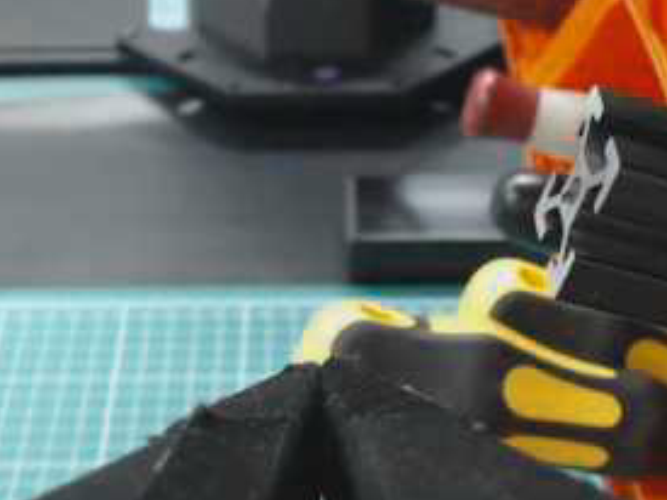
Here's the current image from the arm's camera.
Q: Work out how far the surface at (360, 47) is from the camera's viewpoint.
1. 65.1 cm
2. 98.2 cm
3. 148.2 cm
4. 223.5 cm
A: 1
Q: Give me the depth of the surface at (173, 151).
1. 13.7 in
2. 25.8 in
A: 2
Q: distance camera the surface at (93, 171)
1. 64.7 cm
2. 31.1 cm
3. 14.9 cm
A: 1
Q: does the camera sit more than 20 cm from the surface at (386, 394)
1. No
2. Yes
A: 1
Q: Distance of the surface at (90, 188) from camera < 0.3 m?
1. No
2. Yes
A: 1
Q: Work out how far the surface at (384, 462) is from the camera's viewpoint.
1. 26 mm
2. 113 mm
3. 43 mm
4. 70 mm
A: 2
